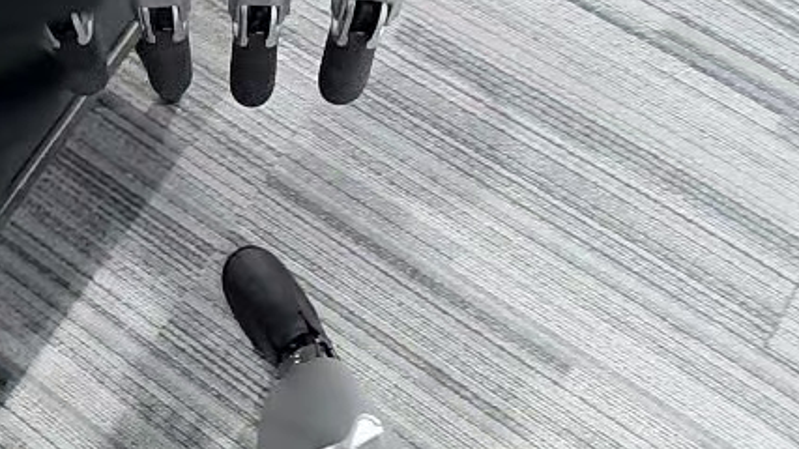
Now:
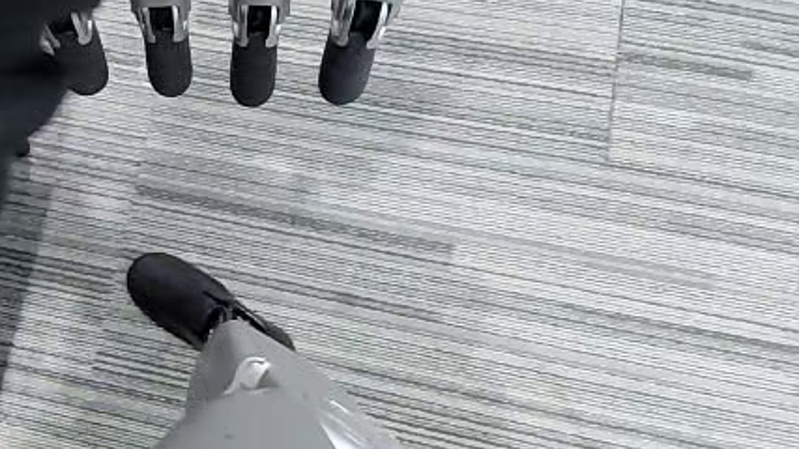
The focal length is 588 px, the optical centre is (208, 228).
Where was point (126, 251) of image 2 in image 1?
[233, 235]
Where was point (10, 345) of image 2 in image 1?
[90, 278]
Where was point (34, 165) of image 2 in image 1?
[178, 116]
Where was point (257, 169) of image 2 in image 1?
[396, 208]
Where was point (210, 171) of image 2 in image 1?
[347, 190]
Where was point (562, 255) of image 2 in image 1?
[679, 423]
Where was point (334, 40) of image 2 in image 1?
on the gripper
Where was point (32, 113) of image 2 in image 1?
on the gripper
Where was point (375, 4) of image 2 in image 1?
on the gripper
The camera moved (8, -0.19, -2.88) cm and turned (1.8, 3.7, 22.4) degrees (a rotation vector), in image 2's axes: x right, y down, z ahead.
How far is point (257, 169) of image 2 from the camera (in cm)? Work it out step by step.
Same point in image 1: (396, 208)
Lens distortion: small
Corrected for the turn = (396, 208) rotated by (-1.8, -3.7, -22.4) degrees = (338, 165)
Parallax in x = 338 - 257 = 81 px
Pixels from centre = 338 - 208 = 130 px
Depth = (focal length * move right - pixels from centre * move ahead) / parallax = (588 * 8 - 130 * (-2.88)) / 81 = (4704 - (-374.4)) / 81 = 5078.4 / 81 = 62.7 cm
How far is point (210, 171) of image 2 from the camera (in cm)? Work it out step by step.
Same point in image 1: (347, 190)
Lens distortion: small
Corrected for the turn = (347, 190) rotated by (-1.8, -3.7, -22.4) degrees = (287, 166)
Parallax in x = 287 - 210 = 77 px
Pixels from centre = 287 - 208 = 79 px
Depth = (focal length * move right - pixels from centre * move ahead) / parallax = (588 * 8 - 79 * (-2.88)) / 77 = (4704 - (-227.52)) / 77 = 4931.52 / 77 = 64.0 cm
